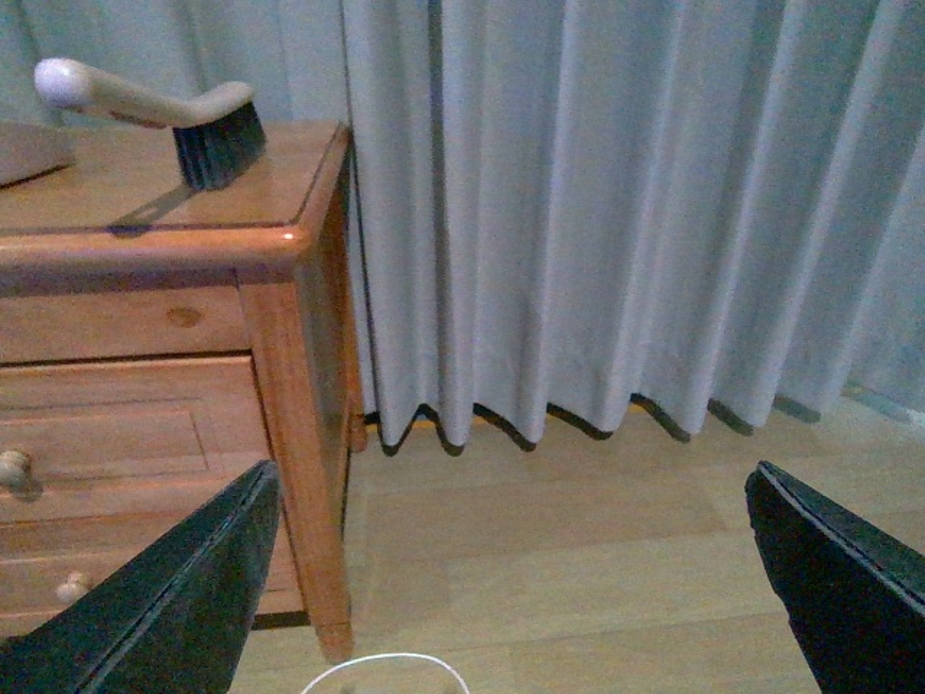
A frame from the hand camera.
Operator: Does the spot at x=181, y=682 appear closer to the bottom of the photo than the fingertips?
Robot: Yes
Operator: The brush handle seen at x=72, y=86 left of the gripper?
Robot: Yes
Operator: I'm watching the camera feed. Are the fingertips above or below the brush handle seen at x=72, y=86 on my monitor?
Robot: Below
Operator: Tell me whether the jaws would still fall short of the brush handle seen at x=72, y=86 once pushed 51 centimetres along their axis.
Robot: No
